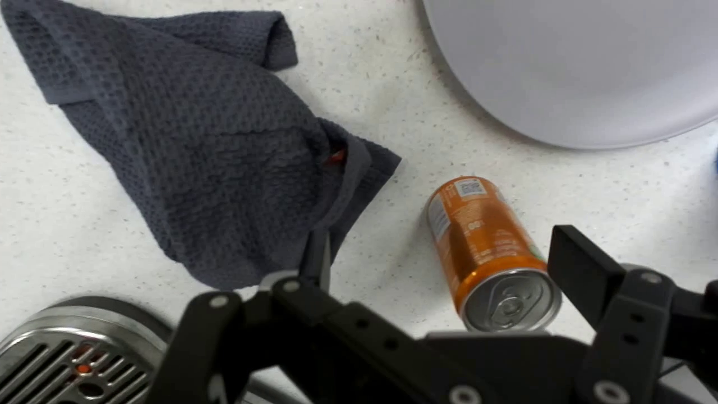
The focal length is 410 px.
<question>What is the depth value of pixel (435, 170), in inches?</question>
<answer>11.6 in</answer>
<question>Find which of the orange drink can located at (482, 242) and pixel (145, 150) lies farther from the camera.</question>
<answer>the orange drink can located at (482, 242)</answer>
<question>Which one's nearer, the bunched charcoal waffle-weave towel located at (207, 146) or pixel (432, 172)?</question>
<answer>the bunched charcoal waffle-weave towel located at (207, 146)</answer>
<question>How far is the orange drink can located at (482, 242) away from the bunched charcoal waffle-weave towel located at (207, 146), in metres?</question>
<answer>0.155 m</answer>
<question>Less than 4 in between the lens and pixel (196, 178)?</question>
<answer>no</answer>
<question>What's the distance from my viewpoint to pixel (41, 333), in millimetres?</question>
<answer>300 mm</answer>
